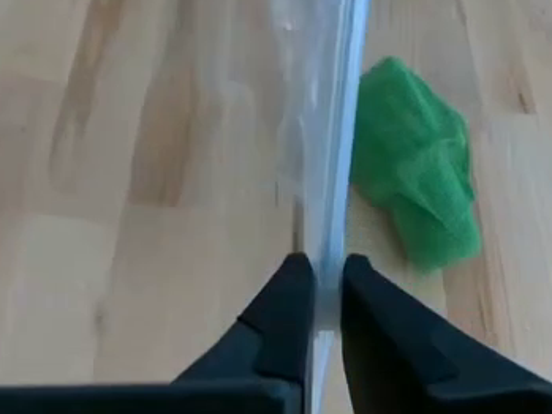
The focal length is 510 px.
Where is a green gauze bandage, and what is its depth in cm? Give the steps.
Location: (413, 154)
Endpoints: (398, 60), (423, 271)
Apparent size = sqrt((423 - 398)**2 + (271 - 60)**2) = 212 px
Real size ~ 11.8 cm
Distance from the camera = focal length * real size / apparent size = 510 * 11.8 / 212 = 28.4 cm
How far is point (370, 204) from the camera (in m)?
0.293
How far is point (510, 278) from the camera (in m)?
0.294
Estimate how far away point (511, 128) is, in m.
0.345
